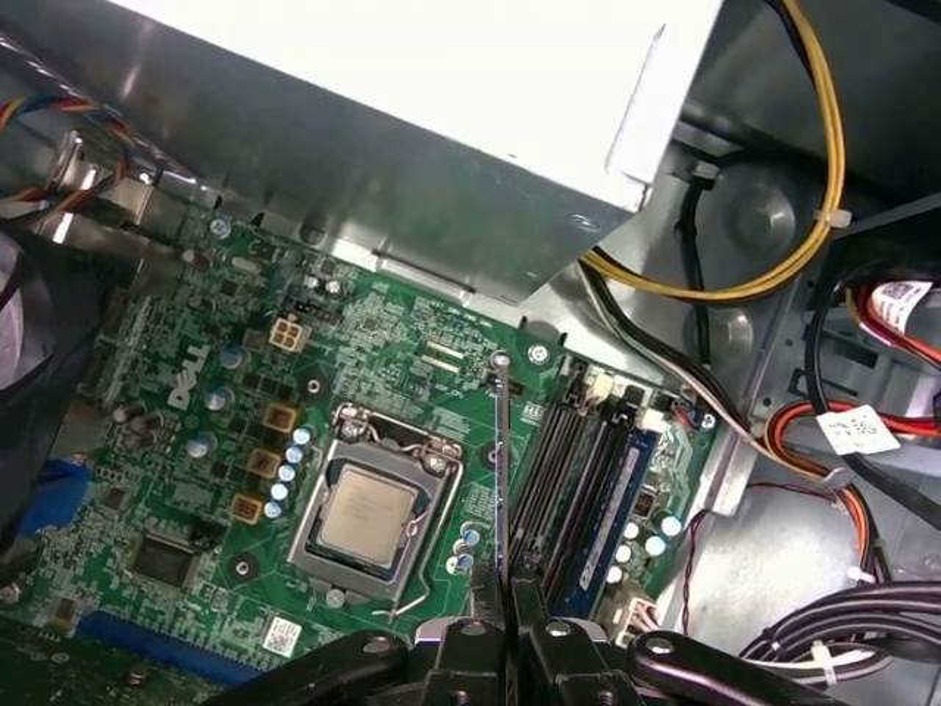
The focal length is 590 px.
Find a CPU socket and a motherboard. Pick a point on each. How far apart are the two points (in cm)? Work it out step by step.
CPU socket: pixel (371, 515), depth ≈ 22.0 cm
Motherboard: pixel (288, 459), depth ≈ 21.7 cm
Offset in the image plane ≈ 3.7 cm
Depth offset = 22.0 − 21.7 = 0.3 cm
Distance = √(offset in the image plane² + depth offset²) = √(3.7² + 0.3²) = 3.7 cm
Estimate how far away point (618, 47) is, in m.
0.087
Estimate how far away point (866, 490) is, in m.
0.215
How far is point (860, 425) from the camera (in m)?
0.157
